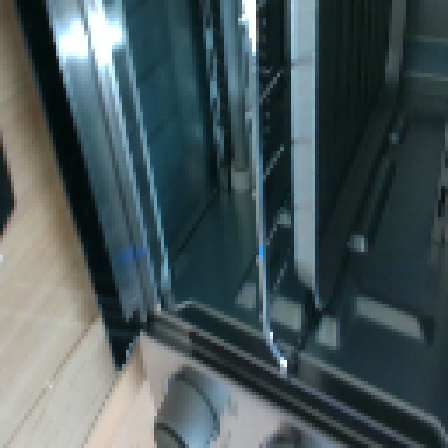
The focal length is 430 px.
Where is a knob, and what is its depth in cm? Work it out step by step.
Pixel: (190, 407)
Edge pixels: (162, 409), (222, 409)
Size in the image = 222 − 162 = 60 px
Real size ≈ 3.3 cm
Distance = focal length × real size ÷ size in the image = 430 × 3.3 ÷ 60 = 23.6 cm
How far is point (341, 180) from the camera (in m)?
0.258
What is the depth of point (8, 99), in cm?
17.7
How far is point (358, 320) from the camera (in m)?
0.229
